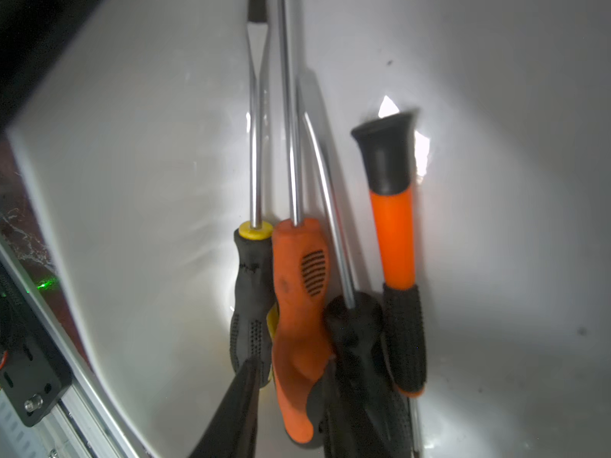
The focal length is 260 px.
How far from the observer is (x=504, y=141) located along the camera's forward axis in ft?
0.236

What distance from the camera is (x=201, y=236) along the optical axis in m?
0.109

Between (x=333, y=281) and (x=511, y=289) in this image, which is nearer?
(x=511, y=289)

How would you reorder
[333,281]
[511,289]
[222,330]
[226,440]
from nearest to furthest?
[226,440]
[511,289]
[333,281]
[222,330]

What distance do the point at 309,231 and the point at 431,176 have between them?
0.136 feet

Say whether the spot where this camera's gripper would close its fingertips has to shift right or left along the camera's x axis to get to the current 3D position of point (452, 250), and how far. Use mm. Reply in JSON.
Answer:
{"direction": "right", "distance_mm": 53}

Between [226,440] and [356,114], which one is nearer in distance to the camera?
[226,440]

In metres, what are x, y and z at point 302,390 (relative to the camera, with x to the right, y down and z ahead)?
(-0.002, 0.058, 0.099)

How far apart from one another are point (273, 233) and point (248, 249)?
1.2 centimetres

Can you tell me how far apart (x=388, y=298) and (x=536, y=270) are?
4.1cm

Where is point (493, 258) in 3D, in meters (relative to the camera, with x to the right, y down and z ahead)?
(0.056, 0.008, 0.082)

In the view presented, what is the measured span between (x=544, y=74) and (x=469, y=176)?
0.026 metres

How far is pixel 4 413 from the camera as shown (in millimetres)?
237

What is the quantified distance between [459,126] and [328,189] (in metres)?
0.040

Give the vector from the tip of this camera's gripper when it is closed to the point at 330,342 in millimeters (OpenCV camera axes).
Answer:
(16, -8, 7)

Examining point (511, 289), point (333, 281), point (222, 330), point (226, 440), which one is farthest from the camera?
point (222, 330)

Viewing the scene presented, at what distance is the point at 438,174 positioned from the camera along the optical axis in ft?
0.265

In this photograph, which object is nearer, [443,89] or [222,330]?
[443,89]

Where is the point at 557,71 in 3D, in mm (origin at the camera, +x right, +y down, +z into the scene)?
(58, -34, 63)

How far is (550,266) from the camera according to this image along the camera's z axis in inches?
3.01

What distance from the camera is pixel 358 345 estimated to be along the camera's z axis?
0.095 metres

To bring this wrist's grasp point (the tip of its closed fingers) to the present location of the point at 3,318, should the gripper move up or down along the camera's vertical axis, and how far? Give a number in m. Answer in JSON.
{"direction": "down", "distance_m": 0.025}

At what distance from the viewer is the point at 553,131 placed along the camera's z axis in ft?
0.221

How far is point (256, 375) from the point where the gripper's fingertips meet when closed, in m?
0.013

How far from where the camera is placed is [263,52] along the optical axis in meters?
0.081

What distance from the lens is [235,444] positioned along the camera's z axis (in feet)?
0.200

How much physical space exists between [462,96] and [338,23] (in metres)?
0.041
